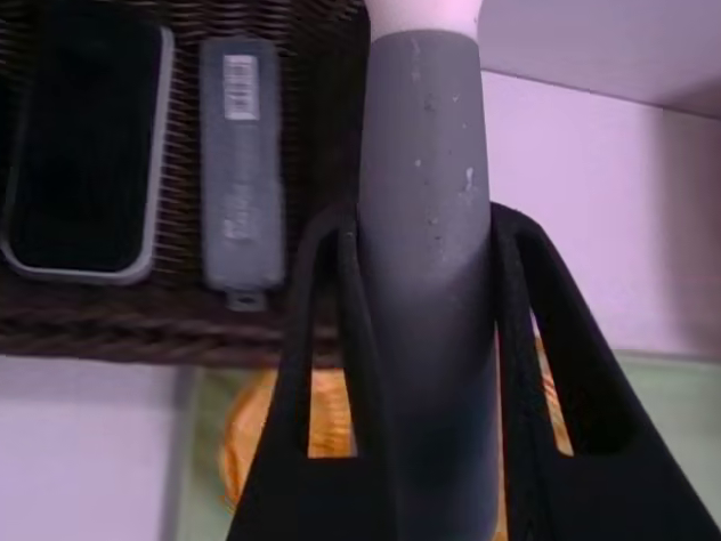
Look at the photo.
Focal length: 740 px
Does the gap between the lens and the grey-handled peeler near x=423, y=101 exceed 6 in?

No

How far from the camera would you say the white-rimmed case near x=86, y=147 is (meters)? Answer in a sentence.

The range from the camera to the white-rimmed case near x=86, y=147 is 0.331 m.

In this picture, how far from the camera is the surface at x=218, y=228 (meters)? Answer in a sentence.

From the lens, the surface at x=218, y=228 is about 0.339 m away.

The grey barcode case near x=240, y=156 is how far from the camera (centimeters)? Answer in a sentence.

From where the picture was taken, the grey barcode case near x=240, y=156 is about 35.1 cm away.

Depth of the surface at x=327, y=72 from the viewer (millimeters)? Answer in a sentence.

Relative to the camera, the surface at x=327, y=72 sits at a depth of 345 mm.

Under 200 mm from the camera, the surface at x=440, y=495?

Yes

